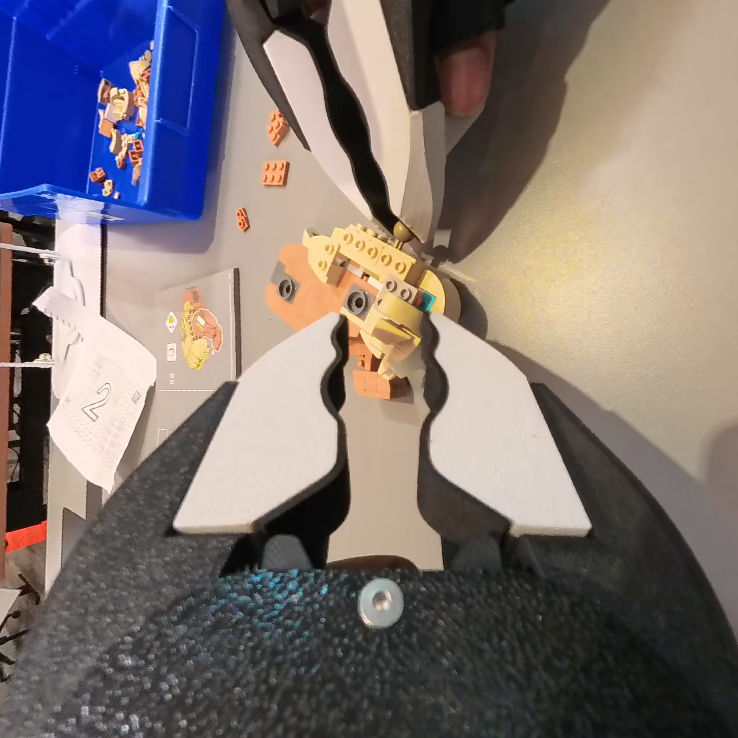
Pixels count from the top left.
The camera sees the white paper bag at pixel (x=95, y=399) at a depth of 42.6 cm.
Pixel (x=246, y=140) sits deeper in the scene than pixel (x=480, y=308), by 10.9 cm.
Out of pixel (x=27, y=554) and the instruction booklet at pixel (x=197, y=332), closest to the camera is the instruction booklet at pixel (x=197, y=332).
